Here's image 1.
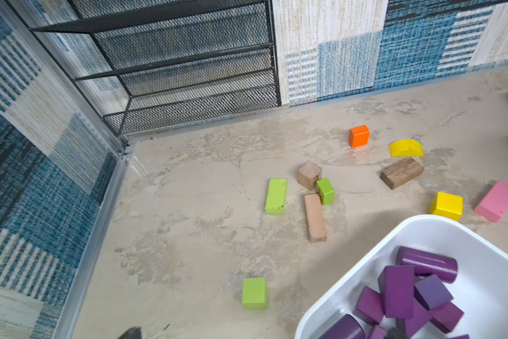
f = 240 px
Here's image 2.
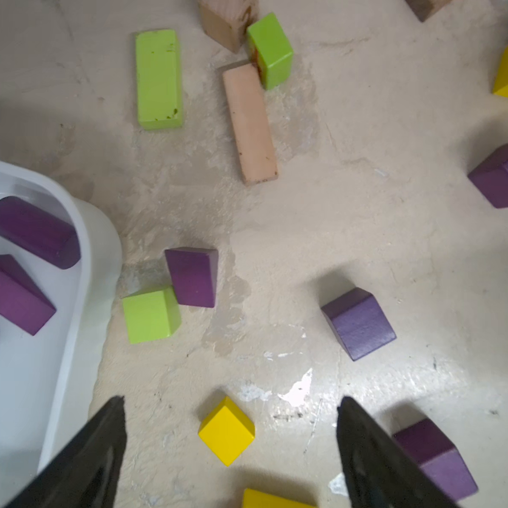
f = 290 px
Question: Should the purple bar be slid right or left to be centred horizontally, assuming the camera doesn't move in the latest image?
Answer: right

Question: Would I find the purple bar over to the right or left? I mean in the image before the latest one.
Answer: right

